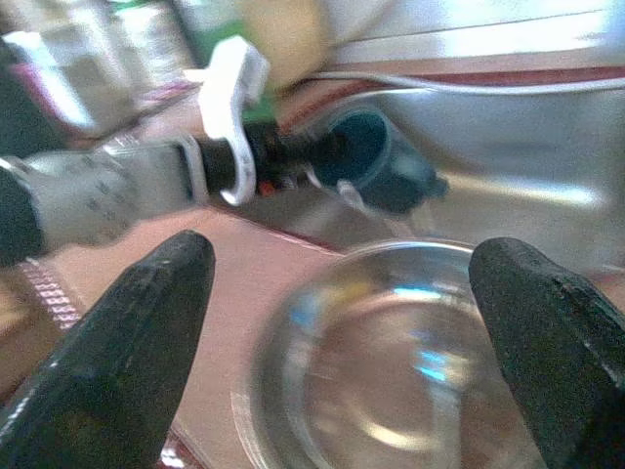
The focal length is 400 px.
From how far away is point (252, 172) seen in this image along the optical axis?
0.291 meters

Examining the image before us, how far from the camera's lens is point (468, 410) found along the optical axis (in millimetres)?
162

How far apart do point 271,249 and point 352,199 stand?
0.077 meters

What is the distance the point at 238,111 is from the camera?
0.280 m

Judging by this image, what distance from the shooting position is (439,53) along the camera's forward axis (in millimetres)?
540

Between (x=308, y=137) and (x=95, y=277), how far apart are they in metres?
0.226

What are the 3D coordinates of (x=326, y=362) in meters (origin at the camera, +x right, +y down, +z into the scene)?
(0.007, 0.068, 0.202)

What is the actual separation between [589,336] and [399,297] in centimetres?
14.9

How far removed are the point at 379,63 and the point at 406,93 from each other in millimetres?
115

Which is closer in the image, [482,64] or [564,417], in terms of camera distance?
[564,417]

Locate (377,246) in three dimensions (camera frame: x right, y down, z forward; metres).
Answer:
(0.034, 0.009, 0.210)

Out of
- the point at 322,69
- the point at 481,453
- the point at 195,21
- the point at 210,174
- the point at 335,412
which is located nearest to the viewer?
the point at 481,453

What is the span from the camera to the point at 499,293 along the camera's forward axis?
0.278ft

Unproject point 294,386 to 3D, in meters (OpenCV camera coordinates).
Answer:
(-0.009, 0.077, 0.192)

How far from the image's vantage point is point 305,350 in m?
0.203

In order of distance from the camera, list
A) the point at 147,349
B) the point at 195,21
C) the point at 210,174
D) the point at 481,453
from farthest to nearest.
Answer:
the point at 195,21, the point at 210,174, the point at 481,453, the point at 147,349

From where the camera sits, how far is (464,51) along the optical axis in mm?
518

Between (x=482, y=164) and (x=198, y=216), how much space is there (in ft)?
1.174

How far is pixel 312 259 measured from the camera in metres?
0.276

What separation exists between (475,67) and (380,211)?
26.9 centimetres

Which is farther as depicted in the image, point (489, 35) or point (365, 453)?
point (489, 35)

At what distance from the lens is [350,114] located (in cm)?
34.4

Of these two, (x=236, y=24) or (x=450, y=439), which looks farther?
(x=236, y=24)
